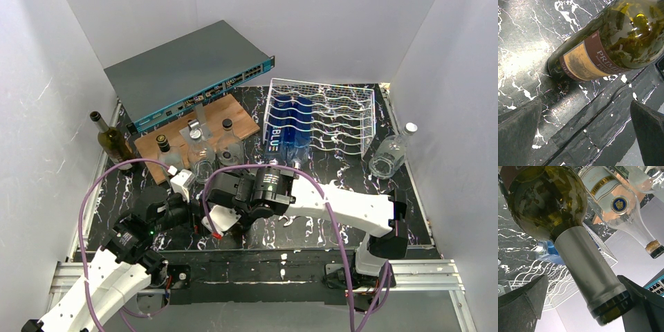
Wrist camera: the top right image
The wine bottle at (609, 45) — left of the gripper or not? no
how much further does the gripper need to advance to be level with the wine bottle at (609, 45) 31 mm
